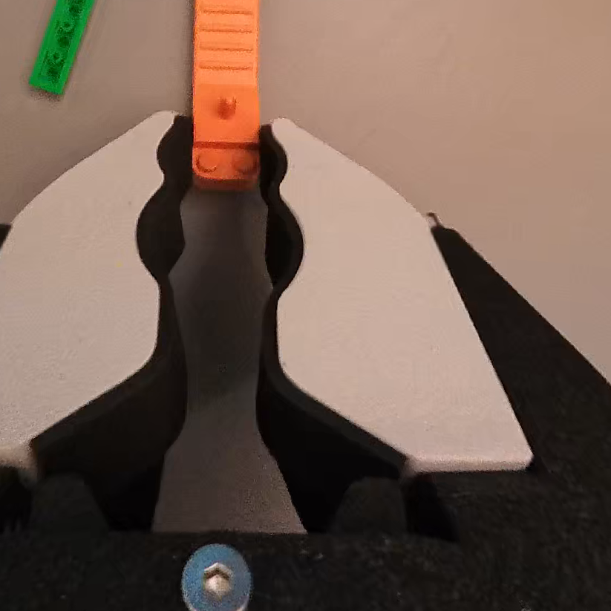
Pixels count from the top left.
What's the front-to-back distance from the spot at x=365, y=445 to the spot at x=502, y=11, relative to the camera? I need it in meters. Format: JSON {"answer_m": 0.080}
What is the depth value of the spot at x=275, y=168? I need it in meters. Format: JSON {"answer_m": 0.110}
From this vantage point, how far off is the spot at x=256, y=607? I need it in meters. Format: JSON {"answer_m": 0.055}
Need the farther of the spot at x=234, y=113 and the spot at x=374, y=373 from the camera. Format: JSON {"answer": "spot at x=234, y=113"}
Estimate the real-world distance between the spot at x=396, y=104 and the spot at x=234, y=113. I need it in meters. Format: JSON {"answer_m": 0.044}
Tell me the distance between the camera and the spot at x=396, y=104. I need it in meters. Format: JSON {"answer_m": 0.151}
